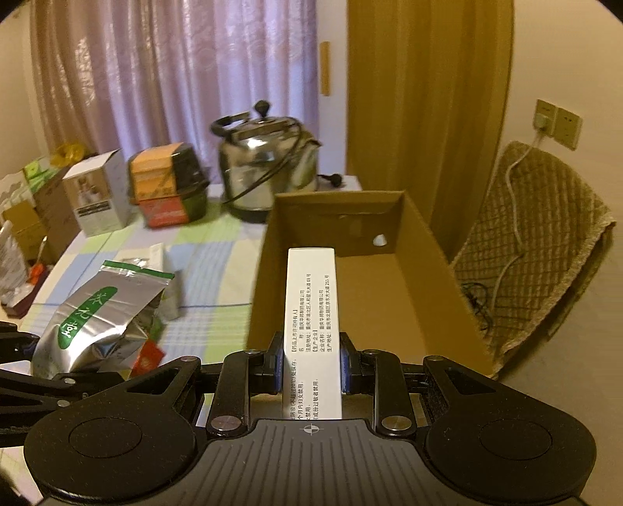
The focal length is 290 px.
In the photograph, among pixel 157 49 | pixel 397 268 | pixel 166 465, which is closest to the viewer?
pixel 166 465

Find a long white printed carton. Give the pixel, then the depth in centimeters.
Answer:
[311,323], 12.4 centimeters

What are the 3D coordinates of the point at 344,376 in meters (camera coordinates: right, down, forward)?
(0.012, 0.040, 0.103)

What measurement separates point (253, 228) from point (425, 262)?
367 millimetres

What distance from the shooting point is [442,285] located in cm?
31.1

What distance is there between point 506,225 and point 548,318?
279 mm

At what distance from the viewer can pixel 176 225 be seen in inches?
24.59

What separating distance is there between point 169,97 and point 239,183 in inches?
45.63

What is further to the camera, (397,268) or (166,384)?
(397,268)

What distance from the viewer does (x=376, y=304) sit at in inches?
17.20

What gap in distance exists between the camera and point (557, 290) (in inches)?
18.50

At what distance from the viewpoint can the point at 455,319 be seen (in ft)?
0.911

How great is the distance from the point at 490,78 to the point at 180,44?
141.6 cm

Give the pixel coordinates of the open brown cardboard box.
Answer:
[424,249]

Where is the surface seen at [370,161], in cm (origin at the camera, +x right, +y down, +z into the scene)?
(16.3, -30.3, 76.3)

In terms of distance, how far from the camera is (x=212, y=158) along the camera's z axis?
1495 millimetres

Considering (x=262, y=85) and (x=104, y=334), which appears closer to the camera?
(x=104, y=334)

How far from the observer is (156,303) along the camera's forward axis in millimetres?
170

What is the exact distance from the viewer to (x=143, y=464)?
0.126 ft
